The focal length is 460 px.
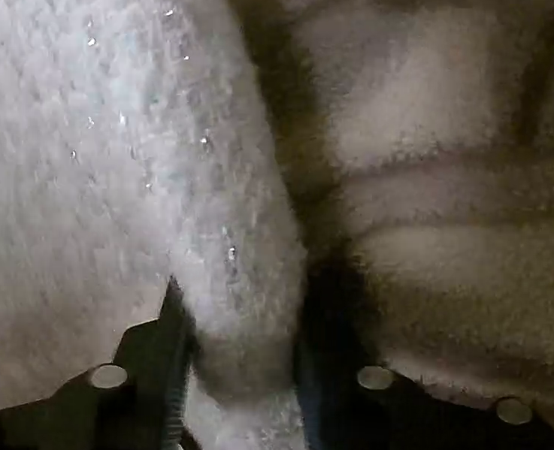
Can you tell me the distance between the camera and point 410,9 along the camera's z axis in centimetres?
9.7

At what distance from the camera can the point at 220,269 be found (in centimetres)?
10.1

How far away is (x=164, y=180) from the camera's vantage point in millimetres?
96

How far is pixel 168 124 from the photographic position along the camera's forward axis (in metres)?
0.092

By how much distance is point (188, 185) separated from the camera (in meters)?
0.096

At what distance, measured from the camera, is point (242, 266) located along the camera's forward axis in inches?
4.03

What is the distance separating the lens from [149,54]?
0.287 feet

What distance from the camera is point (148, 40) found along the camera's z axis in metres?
0.087
